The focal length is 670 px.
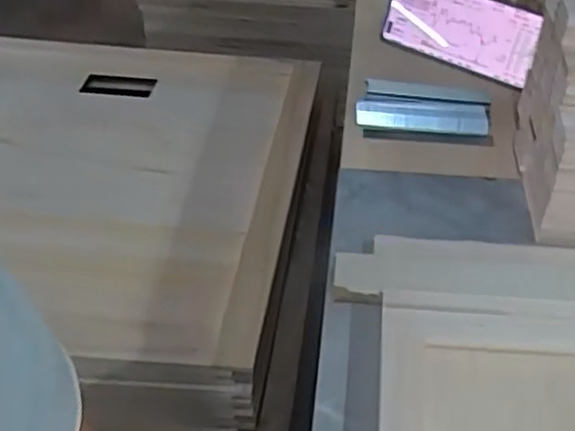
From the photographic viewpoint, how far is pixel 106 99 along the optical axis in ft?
2.78

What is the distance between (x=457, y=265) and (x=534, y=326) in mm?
65

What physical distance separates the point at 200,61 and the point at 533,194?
561 millimetres

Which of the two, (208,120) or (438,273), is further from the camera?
(208,120)

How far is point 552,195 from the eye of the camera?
1.464ft

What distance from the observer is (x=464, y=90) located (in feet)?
1.96

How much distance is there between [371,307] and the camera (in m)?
0.45

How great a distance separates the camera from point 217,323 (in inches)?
24.54

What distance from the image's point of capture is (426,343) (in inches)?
16.13

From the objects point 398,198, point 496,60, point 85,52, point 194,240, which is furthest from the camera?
point 85,52

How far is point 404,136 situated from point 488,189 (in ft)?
0.29

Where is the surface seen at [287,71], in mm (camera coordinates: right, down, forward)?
(0, -191, 873)

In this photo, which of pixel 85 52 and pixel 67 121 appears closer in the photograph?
pixel 67 121

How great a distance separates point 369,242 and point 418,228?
0.05 meters

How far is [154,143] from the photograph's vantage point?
783mm

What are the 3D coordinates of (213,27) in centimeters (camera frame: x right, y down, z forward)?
(-14.3, -36.9, 130.5)

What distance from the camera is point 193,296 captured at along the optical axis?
646mm

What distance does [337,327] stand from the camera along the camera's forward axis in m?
0.44

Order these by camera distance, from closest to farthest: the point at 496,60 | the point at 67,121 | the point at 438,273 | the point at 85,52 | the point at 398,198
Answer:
the point at 438,273, the point at 398,198, the point at 496,60, the point at 67,121, the point at 85,52

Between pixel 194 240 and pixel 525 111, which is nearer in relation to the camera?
pixel 525 111

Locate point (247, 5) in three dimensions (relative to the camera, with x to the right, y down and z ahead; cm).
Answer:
(-7.8, -41.0, 128.4)

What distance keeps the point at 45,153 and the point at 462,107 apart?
486mm

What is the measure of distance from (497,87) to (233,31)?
2.619 ft
